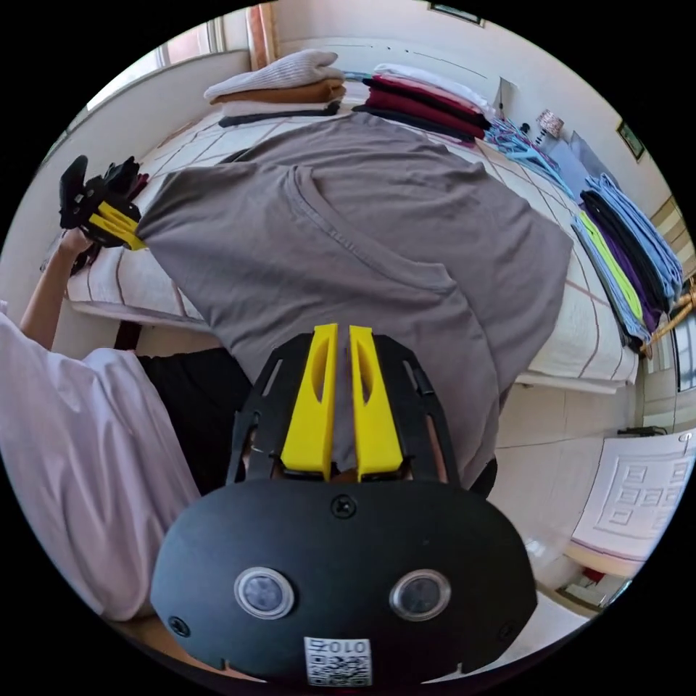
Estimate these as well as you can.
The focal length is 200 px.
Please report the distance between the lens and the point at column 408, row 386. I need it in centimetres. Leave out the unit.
8.4
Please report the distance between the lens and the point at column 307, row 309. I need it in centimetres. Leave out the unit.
18.9
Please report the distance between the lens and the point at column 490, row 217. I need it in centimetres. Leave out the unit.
22.2
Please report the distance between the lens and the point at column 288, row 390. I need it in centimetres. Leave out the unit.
8.1
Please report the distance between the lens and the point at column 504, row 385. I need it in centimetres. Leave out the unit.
19.8
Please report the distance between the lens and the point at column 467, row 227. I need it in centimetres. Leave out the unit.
21.1
